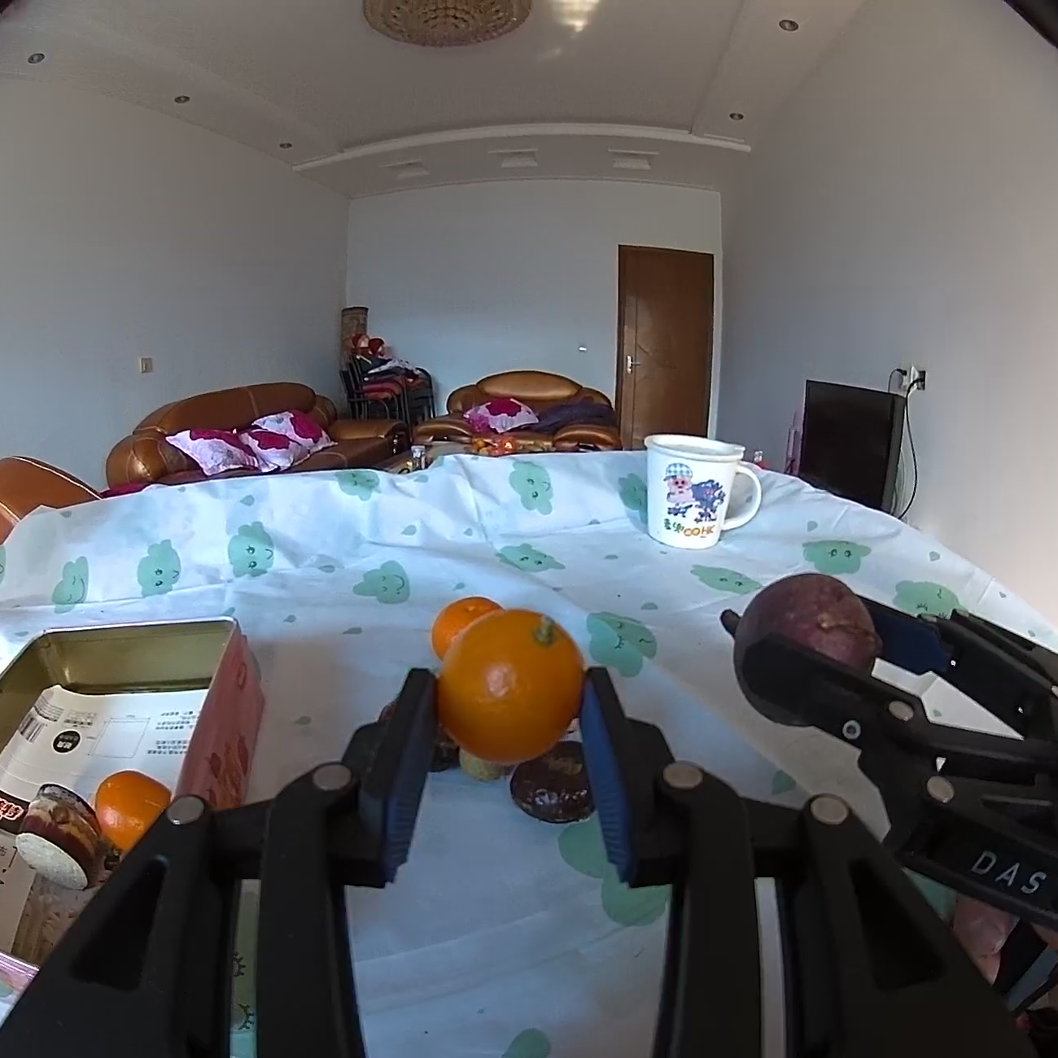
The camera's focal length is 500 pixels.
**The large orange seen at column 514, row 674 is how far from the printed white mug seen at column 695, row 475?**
377 mm

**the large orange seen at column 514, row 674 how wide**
32 mm

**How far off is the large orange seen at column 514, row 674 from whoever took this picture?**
106 mm

